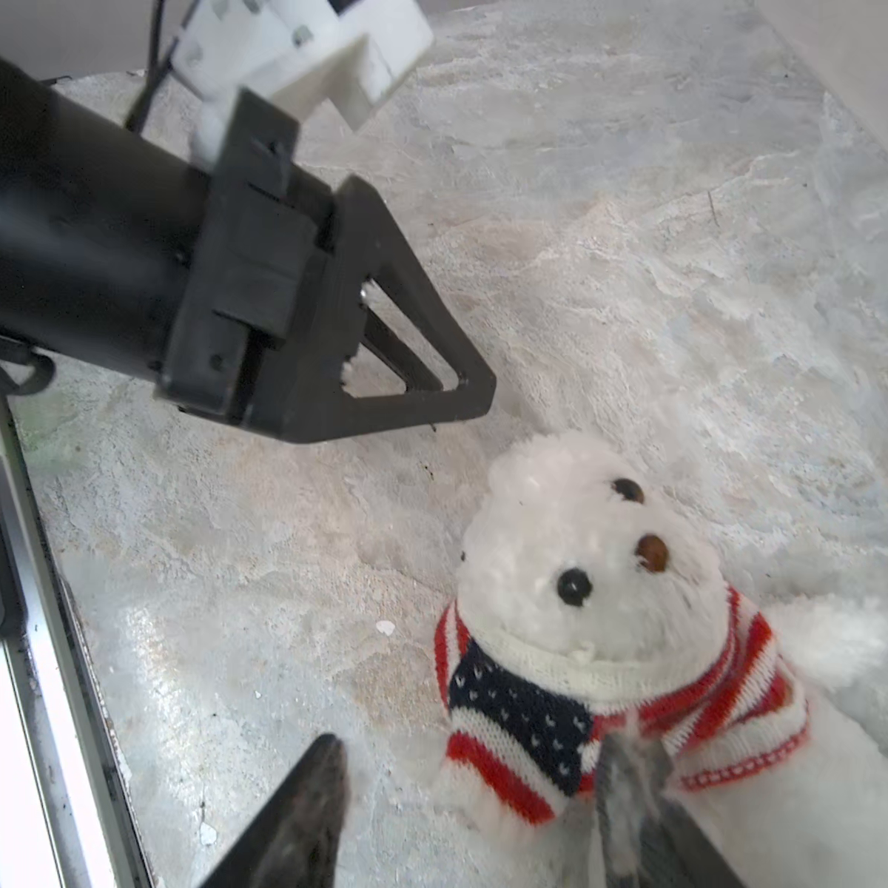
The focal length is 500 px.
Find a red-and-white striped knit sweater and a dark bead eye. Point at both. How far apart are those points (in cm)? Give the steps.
Red-and-white striped knit sweater: at (523, 744), depth ≈ 16.9 cm
Dark bead eye: at (573, 587), depth ≈ 15.8 cm
Difference in the image plane ≈ 5.3 cm
Depth difference = 16.9 − 15.8 = 1.1 cm
Straight-line distance = √(difference in the image plane² + depth difference²) = √(5.3² + 1.1²) = 5.4 cm
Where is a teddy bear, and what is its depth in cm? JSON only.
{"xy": [598, 633], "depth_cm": 15.8}
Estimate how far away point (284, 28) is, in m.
0.144
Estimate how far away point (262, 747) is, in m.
0.235
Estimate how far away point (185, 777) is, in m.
0.227
